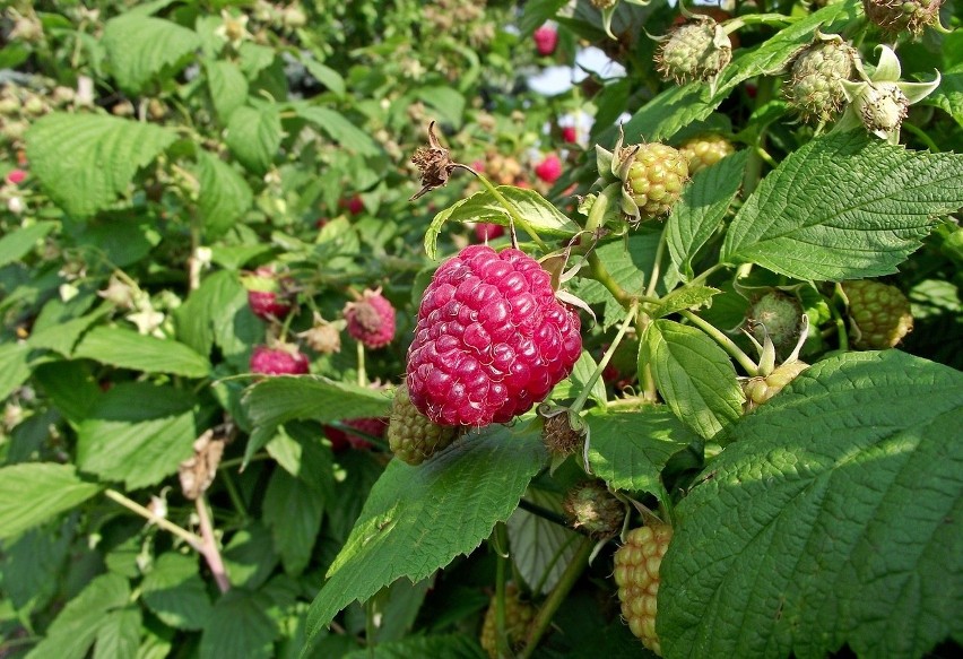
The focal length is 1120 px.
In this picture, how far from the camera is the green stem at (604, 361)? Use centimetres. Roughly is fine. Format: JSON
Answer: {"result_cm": 16}
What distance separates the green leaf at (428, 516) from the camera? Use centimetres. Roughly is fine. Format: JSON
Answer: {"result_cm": 16}
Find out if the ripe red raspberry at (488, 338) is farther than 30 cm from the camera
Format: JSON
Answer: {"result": false}
